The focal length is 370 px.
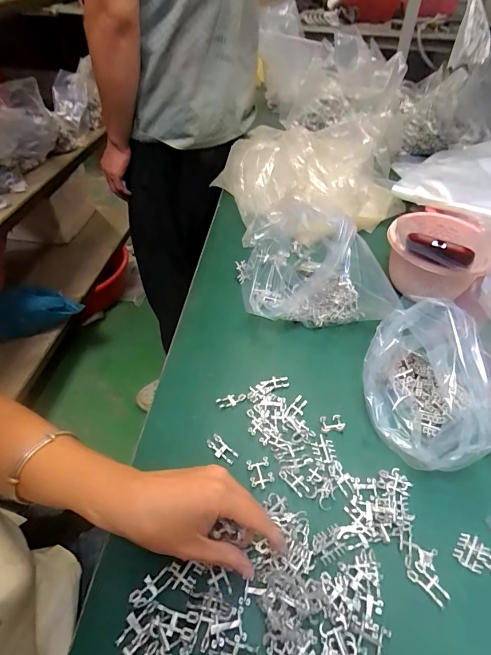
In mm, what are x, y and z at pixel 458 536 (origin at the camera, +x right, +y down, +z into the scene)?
(195, 191, 324)

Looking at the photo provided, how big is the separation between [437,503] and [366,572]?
0.10 meters

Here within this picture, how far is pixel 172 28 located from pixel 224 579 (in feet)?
2.72

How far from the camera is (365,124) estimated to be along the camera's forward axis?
30.96 inches

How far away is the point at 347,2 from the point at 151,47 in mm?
1648

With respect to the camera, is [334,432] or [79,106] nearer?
[334,432]

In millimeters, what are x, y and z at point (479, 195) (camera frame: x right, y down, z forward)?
(363, -203, 551)

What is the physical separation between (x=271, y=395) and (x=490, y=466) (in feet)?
0.79

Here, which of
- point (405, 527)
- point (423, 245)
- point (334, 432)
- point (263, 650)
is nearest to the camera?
point (263, 650)

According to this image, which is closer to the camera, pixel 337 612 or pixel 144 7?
pixel 337 612

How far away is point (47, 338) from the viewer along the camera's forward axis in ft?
3.77

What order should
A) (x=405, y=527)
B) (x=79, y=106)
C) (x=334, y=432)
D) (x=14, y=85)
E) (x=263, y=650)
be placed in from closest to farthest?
(x=263, y=650) < (x=405, y=527) < (x=334, y=432) < (x=14, y=85) < (x=79, y=106)

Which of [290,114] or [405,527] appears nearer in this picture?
[405,527]

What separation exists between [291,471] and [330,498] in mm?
44

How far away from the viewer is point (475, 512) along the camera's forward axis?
1.097 feet

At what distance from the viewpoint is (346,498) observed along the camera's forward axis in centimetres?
34.9

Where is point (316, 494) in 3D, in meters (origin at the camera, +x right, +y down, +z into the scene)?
(0.069, 0.160, 0.349)

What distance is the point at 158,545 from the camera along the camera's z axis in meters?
0.27

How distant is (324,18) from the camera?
1.85 metres

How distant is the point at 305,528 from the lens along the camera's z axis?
0.33 metres

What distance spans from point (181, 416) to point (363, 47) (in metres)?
0.94

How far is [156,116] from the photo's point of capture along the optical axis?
2.517 feet

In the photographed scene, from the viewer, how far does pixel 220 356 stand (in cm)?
46.5
